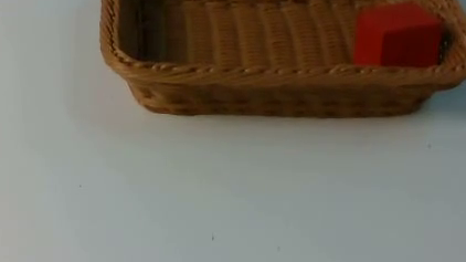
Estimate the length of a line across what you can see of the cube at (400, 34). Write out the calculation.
Actual span ≈ 6.9 cm
Edges: (356, 34), (444, 34)
Span in pixels = 444 − 356 = 88 px
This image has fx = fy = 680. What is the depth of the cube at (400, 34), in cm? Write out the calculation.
Depth = focal length × actual span ÷ span in pixels = 680 × 6.9 ÷ 88 = 53.3 cm
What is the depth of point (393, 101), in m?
0.554
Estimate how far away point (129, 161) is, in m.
0.533
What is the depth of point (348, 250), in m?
0.483
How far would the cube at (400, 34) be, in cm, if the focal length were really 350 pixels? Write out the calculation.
Depth = focal length × actual span ÷ span in pixels = 350 × 6.9 ÷ 88 = 27.4 cm
